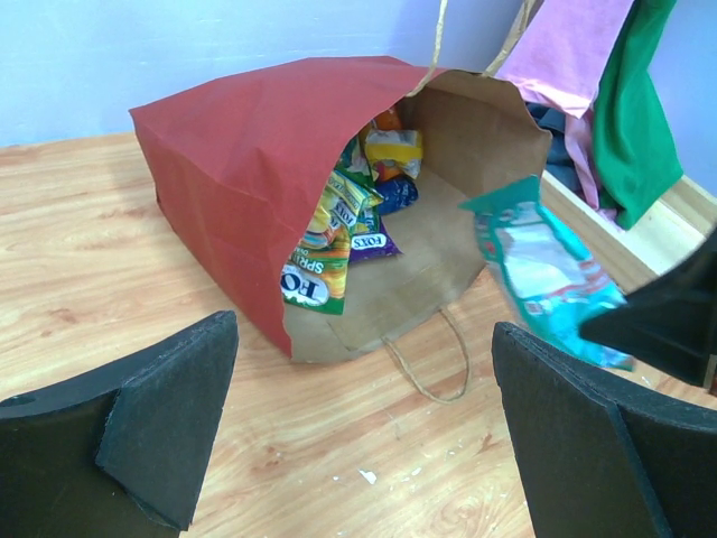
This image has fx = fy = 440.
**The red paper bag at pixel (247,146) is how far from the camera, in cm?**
30.4 centimeters

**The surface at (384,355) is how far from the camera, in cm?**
43.3 centimeters

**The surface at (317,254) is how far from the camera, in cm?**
41.5 centimeters

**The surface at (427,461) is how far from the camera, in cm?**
38.2 centimeters

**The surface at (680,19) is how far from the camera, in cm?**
64.8 centimeters

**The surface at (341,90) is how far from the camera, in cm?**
30.6 centimeters

